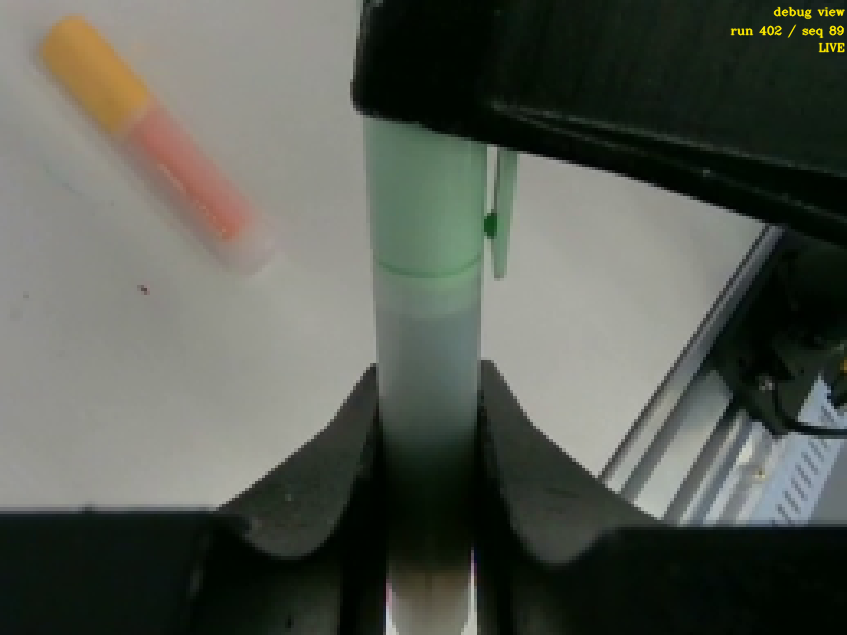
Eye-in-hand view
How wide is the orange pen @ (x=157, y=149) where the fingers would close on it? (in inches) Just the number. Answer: 0.9
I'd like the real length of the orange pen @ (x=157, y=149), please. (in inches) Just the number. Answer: 4.5
